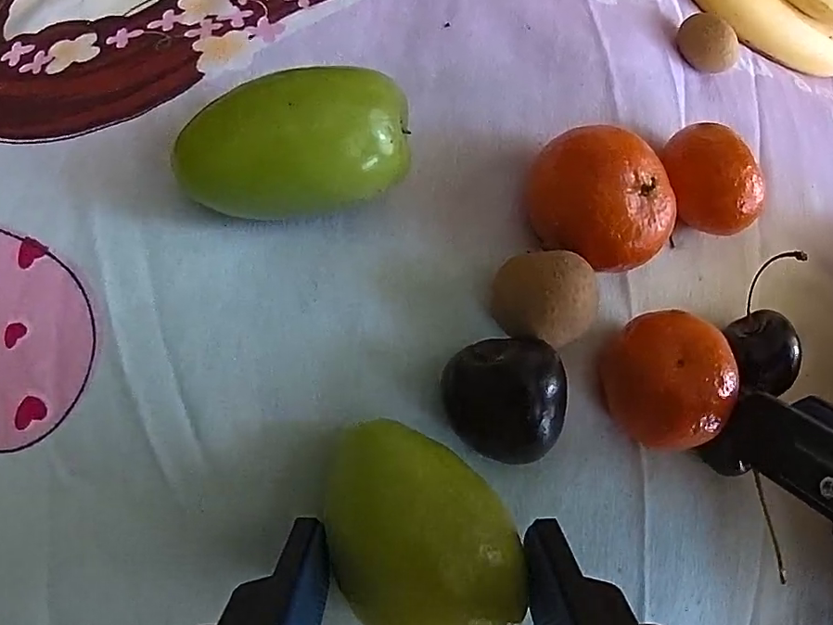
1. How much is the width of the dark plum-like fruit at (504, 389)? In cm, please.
2.8
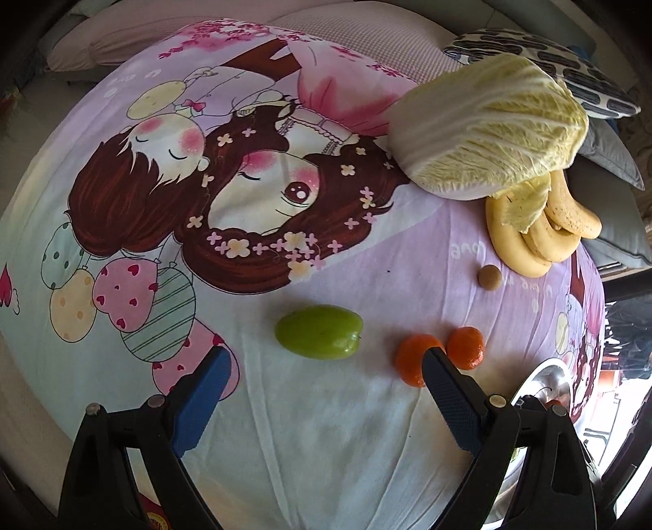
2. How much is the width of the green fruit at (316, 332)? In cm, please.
3.4
